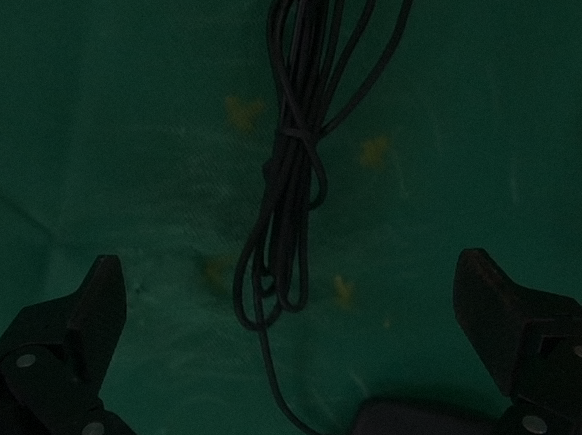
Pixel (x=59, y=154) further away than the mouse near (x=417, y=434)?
no
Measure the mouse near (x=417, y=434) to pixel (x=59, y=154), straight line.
They're about 190 mm apart.
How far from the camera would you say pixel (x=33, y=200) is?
It's about 171 mm away.
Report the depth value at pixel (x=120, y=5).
Depth: 171 mm.
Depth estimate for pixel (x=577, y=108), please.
240 mm.
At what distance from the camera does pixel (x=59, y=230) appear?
176 mm, roughly.
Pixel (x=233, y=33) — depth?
Around 184 mm.
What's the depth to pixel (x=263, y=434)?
That's 217 mm.
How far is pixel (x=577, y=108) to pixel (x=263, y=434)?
197 mm
